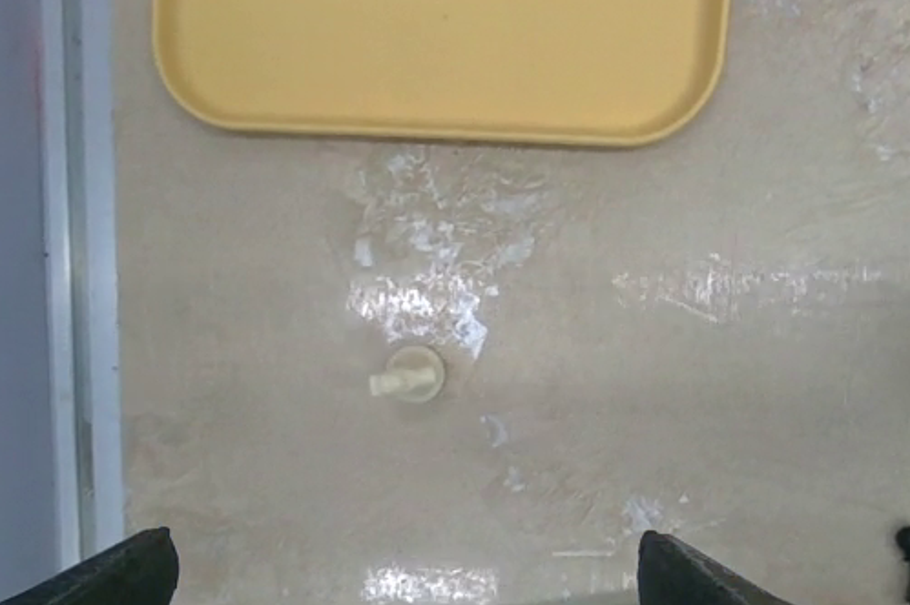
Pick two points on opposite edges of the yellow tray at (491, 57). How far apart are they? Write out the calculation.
Real size ~ 22.1 cm
Edge pixels: (155, 60), (721, 60)
Size in pixels = 721 - 155 = 566 px
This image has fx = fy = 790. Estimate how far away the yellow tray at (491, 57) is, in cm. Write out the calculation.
Distance from the camera = focal length * real size / size in pixels = 790 * 22.1 / 566 = 30.8 cm
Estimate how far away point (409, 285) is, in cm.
32.5
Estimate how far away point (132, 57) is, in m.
0.324
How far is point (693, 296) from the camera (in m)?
0.314
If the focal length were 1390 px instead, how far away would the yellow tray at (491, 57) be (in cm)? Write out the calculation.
Distance from the camera = focal length * real size / size in pixels = 1390 * 22.1 / 566 = 54.3 cm
